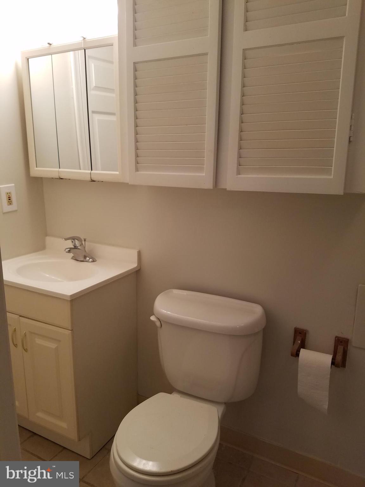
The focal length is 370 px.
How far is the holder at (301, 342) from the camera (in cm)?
142.7
